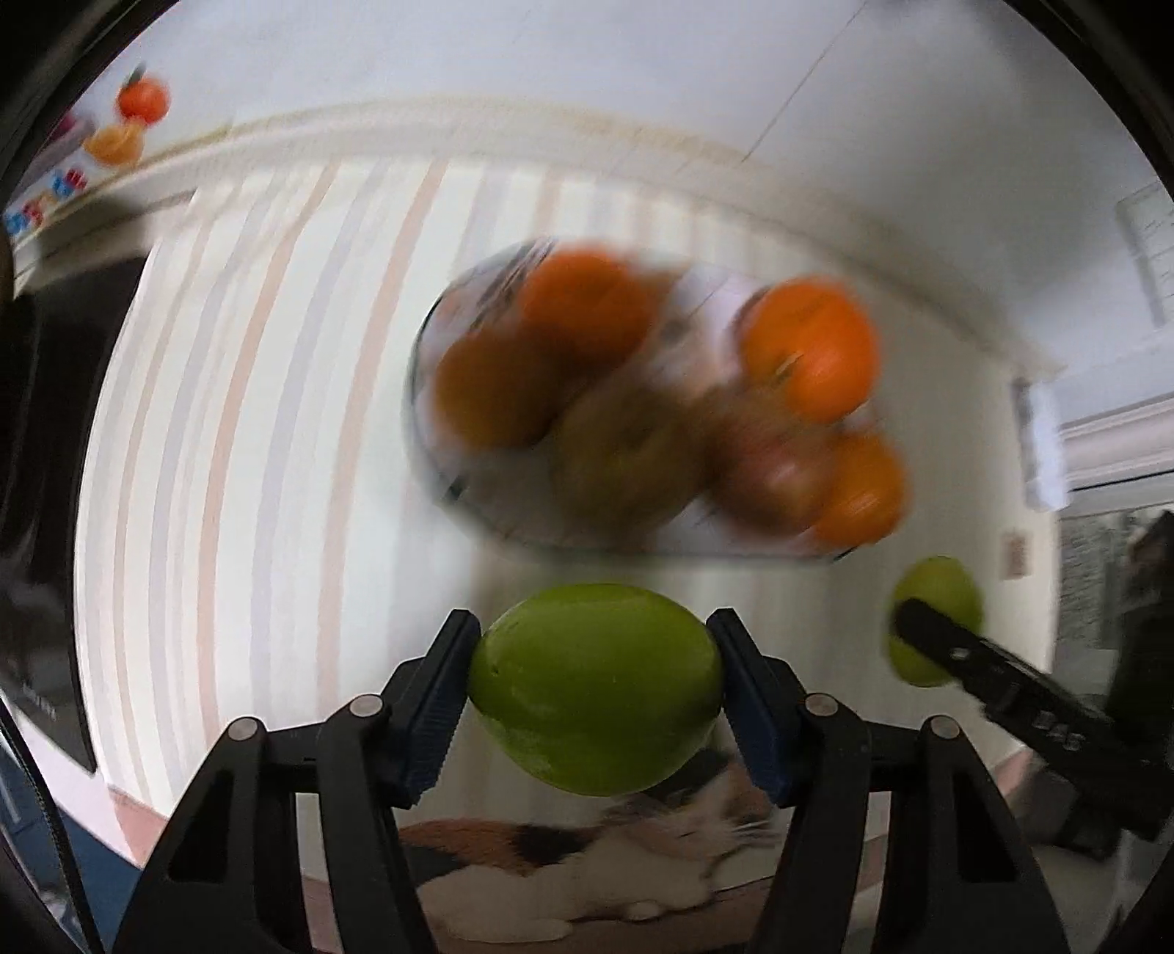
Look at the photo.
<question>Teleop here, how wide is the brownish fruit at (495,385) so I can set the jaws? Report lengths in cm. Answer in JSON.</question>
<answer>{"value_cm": 5.4}</answer>
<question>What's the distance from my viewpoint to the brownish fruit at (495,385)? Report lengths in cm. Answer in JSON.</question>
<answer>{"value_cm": 17.8}</answer>
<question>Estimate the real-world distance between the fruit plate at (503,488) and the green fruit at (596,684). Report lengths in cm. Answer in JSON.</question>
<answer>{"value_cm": 13.4}</answer>
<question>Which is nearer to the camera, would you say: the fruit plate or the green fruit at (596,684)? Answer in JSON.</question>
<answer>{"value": "green fruit"}</answer>
